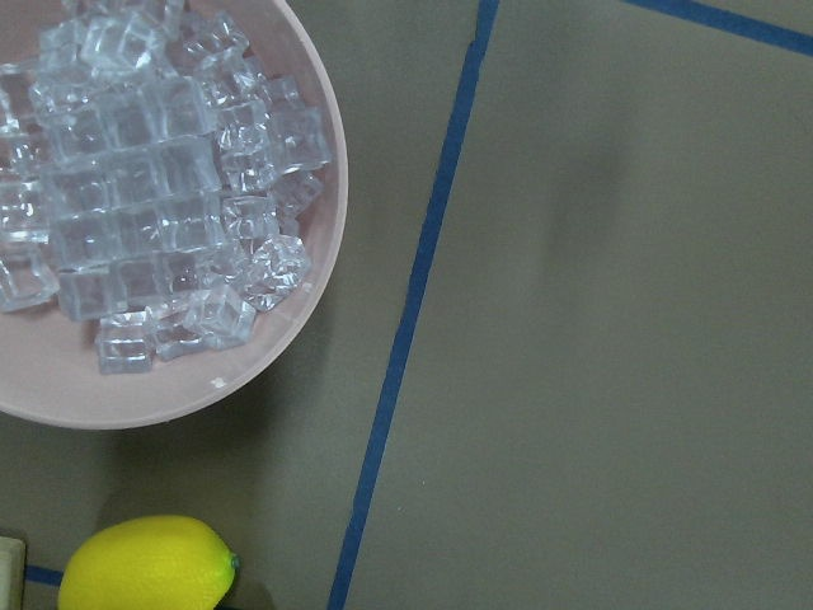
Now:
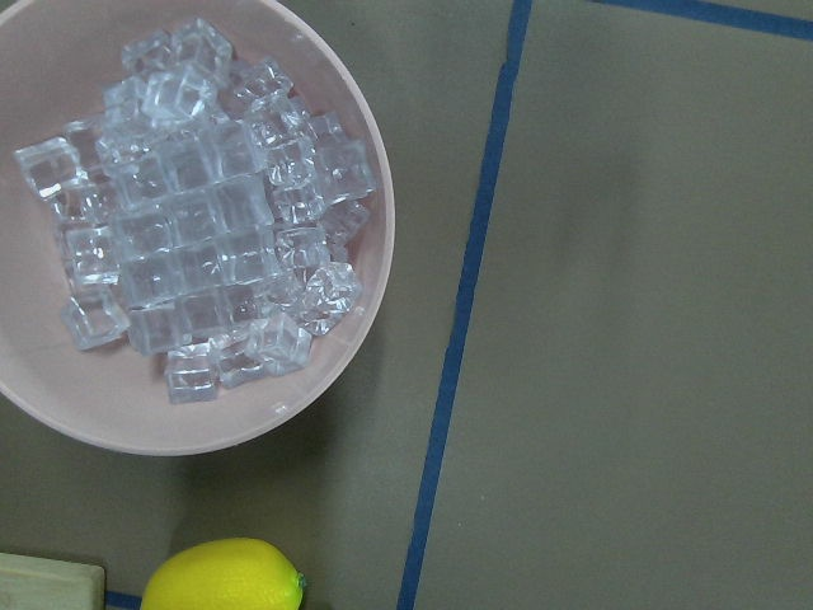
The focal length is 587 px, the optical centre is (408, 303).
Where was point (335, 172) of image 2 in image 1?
[289, 140]
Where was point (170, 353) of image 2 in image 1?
[103, 321]
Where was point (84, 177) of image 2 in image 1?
[15, 125]
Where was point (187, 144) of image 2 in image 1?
[130, 97]
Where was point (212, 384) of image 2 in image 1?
[147, 355]
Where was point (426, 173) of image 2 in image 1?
[385, 149]
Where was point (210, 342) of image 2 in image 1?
[147, 311]
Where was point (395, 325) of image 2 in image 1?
[345, 305]
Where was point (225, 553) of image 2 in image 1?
[154, 531]
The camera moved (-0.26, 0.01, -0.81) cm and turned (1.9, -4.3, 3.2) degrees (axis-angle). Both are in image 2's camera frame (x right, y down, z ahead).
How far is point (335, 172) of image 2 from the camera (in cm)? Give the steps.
In image 1: (289, 140)
Lens distortion: small
Corrected for the turn = (289, 140) rotated by (-1.9, 4.3, -3.2) degrees = (327, 168)
Disparity in x = 327 − 335 = -8 px, too small to triangulate
Depth by eye ≈ 27.7 cm
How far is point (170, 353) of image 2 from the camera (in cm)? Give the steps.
In image 1: (103, 321)
Lens distortion: small
Corrected for the turn = (103, 321) rotated by (-1.9, 4.3, -3.2) degrees = (158, 355)
Disparity in x = 158 − 170 = -12 px
Pixels from centre = 158 − 408 = -250 px
Depth = (focal length × move right − pixels from centre × move ahead) ÷ disparity = (587 × (-0.26) − (-250) × (-0.81)) ÷ (-12) = (-152.62 − 202.5) ÷ (-12) = -355.12 ÷ (-12) = 29.6 cm
